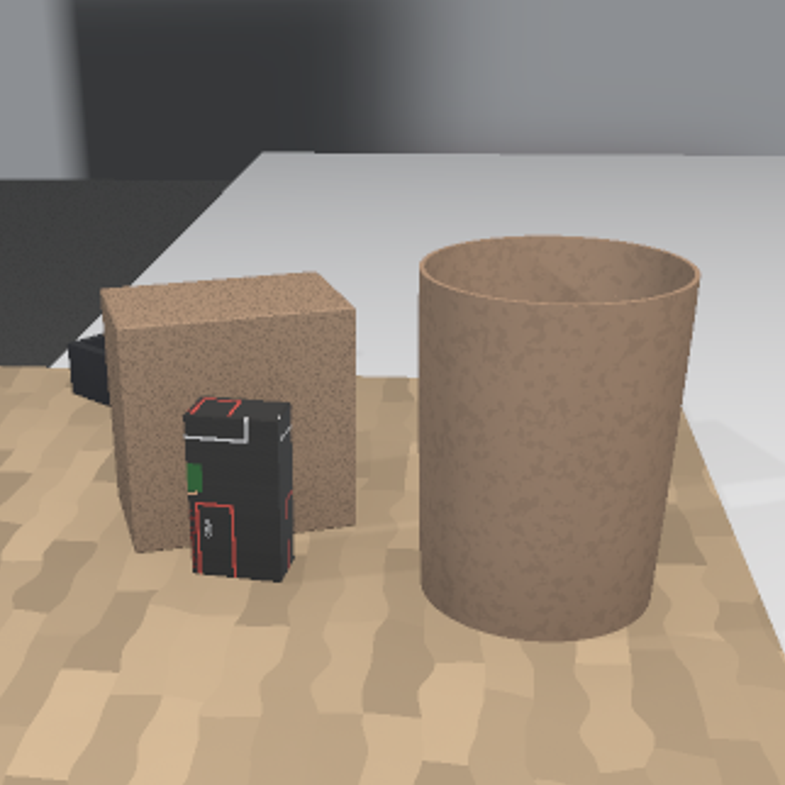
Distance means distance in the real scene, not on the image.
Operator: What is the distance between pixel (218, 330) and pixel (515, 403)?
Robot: ~123 millimetres
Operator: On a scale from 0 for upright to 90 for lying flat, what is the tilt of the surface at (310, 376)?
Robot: ~0 deg
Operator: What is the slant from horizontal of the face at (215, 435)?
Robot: ~90 deg
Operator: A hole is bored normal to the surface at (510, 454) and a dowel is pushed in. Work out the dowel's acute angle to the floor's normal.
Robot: ~88 deg
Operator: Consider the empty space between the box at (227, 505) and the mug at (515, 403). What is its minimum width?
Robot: ~46 millimetres
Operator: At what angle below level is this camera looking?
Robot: ~20 deg
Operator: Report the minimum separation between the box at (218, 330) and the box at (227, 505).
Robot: ~5 millimetres
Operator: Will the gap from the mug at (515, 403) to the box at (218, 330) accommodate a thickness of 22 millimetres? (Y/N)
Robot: Y
